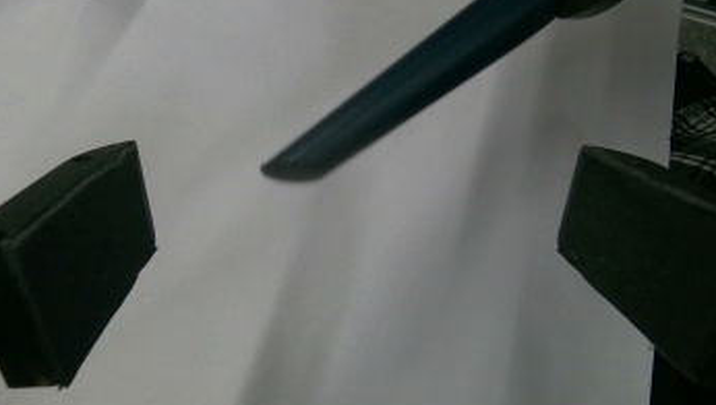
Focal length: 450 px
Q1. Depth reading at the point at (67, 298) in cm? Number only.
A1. 6.3

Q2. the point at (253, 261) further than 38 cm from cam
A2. No

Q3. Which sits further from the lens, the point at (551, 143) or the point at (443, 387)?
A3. point at (551, 143)

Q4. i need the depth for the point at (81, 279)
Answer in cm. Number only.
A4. 6.6

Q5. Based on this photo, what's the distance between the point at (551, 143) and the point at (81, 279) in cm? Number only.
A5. 19.6

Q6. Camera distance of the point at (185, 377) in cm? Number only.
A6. 15.7

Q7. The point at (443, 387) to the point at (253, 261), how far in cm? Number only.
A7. 8.6

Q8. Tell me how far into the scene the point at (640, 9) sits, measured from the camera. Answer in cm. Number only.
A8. 24.4

